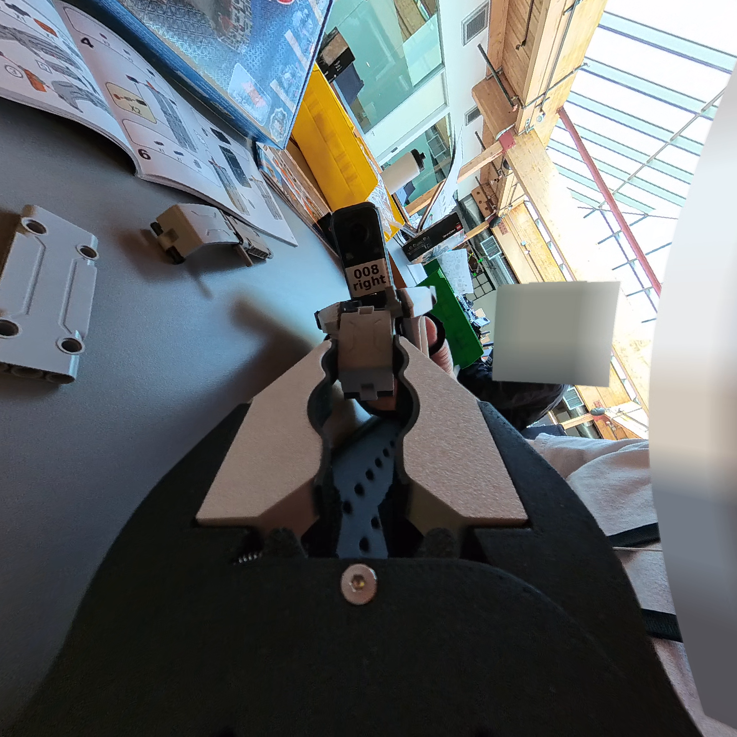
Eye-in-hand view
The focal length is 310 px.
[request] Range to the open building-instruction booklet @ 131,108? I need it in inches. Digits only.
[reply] 7.9
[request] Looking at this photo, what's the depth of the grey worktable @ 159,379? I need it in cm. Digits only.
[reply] 14.1
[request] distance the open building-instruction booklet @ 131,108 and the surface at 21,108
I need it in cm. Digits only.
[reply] 7.5
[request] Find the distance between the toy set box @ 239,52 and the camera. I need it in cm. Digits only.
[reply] 27.1
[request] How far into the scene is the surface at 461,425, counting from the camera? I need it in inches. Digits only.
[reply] 3.4
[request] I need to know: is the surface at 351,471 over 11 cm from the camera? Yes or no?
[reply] yes
